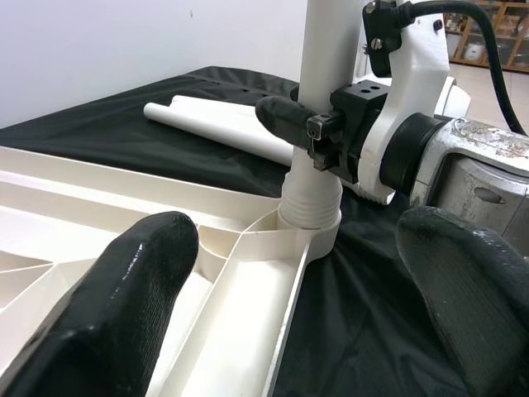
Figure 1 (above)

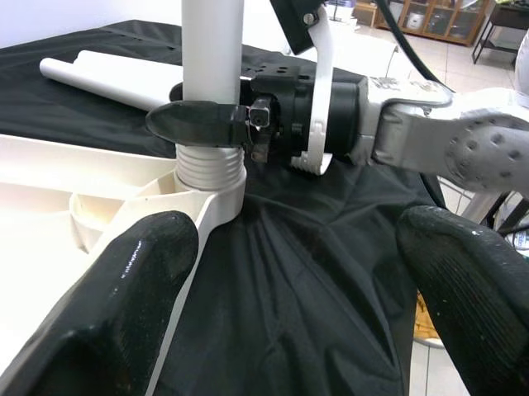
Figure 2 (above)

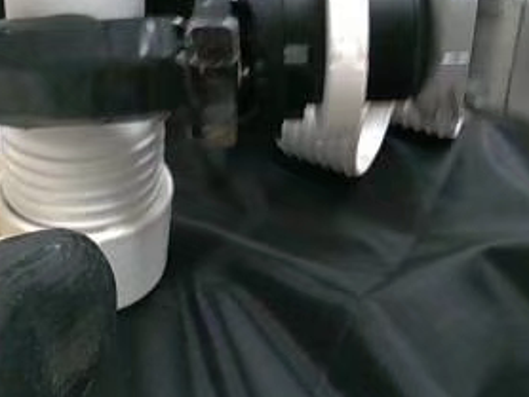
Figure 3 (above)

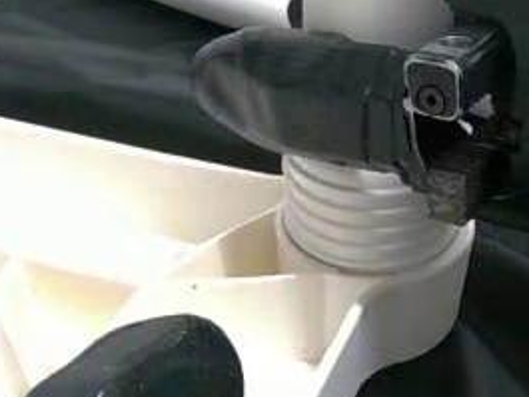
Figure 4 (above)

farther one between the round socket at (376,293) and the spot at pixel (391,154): The round socket at (376,293)
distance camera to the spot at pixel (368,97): 16.0 centimeters
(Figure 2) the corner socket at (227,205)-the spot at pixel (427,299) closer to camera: The spot at pixel (427,299)
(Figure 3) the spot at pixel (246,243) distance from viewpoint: 28.7 centimeters
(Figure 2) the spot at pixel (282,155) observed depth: 23.7 centimeters
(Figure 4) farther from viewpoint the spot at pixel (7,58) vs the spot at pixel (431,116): The spot at pixel (7,58)
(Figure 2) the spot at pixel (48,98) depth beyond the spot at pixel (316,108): 21.1 centimeters
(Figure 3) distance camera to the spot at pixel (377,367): 24.3 centimeters
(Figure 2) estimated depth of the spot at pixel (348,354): 19.0 centimeters
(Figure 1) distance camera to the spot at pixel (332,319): 22.4 centimeters
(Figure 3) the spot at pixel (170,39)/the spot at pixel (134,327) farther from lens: The spot at pixel (134,327)
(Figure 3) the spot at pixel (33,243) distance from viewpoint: 8.8 centimeters
